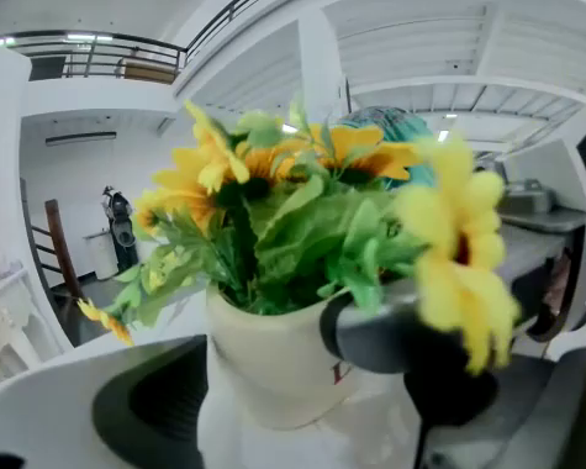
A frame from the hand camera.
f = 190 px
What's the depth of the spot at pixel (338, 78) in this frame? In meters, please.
1.13 m.
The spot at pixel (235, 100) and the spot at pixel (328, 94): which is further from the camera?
The spot at pixel (235, 100).
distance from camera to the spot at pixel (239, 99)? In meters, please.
2.77 m.
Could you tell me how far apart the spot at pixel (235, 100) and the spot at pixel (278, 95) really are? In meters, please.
0.73 m.
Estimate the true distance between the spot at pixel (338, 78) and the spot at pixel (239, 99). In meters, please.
2.34 m.
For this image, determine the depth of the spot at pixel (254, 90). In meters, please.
2.56 m.
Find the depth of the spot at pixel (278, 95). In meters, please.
2.79 m.
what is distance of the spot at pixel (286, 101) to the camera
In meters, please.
3.03 m.
